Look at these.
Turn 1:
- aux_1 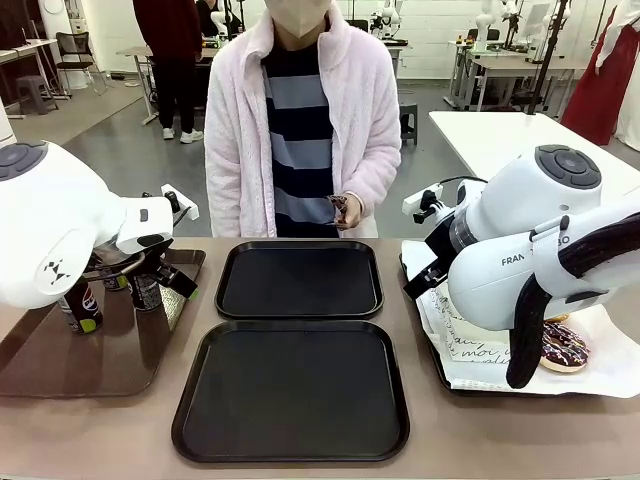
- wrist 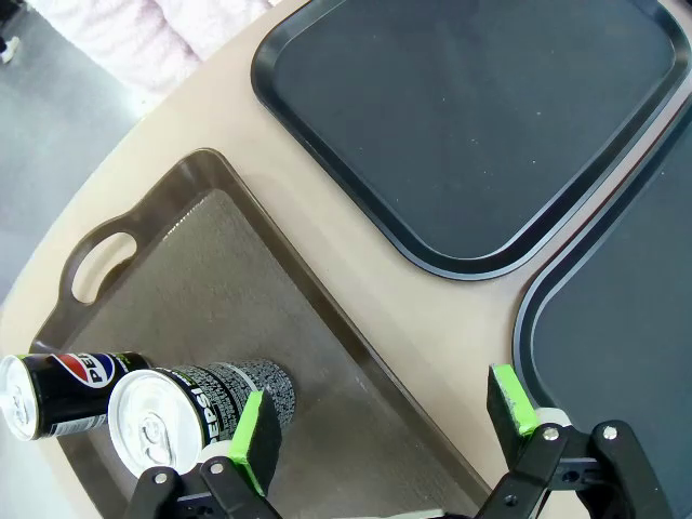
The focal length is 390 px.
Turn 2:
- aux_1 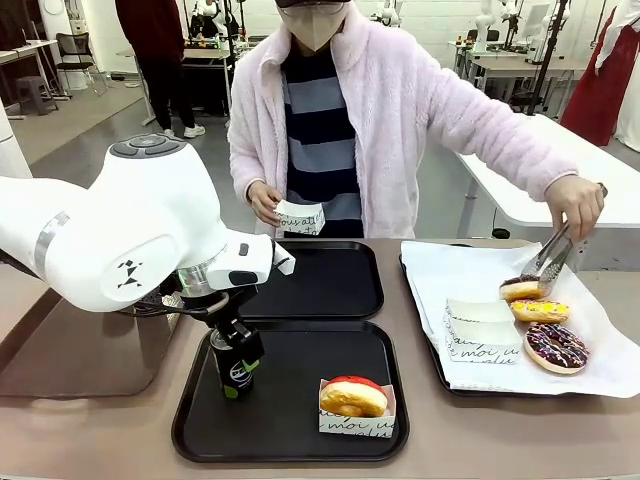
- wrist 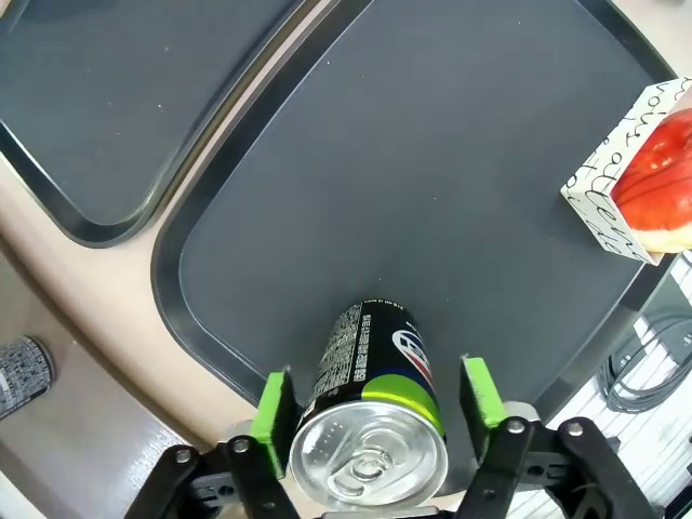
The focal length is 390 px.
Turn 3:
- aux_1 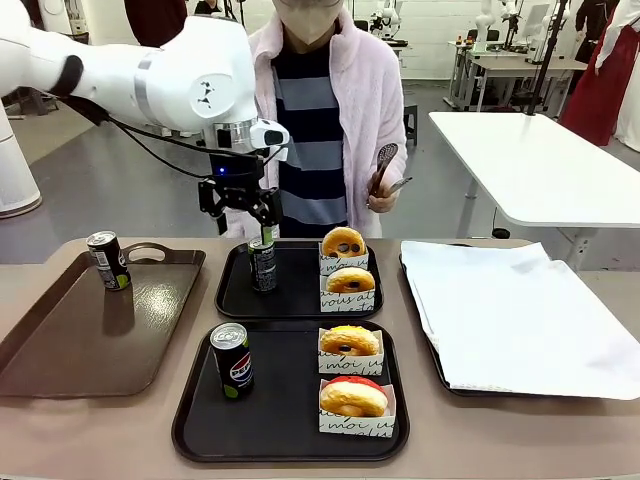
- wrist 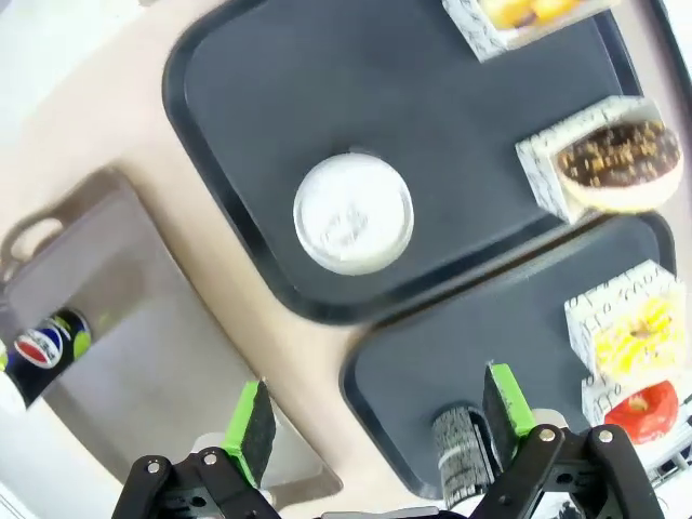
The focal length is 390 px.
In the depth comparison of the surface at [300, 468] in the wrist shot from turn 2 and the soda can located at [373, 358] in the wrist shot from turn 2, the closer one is the surface at [300, 468] in the wrist shot from turn 2.
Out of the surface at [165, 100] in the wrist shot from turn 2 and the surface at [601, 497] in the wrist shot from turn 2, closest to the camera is the surface at [601, 497] in the wrist shot from turn 2.
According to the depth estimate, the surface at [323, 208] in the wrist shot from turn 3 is 0.16 m from the camera.
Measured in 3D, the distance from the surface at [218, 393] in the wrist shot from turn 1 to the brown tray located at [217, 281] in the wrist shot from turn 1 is 0.12 m.
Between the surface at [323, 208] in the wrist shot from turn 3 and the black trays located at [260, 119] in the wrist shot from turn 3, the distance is 0.13 m.
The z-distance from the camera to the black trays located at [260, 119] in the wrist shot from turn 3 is 0.26 m.
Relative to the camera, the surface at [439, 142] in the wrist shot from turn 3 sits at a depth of 0.26 m.
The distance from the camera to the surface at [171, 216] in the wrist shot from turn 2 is 0.22 m.
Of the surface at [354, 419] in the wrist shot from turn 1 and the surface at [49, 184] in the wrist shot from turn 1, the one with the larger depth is the surface at [49, 184] in the wrist shot from turn 1.
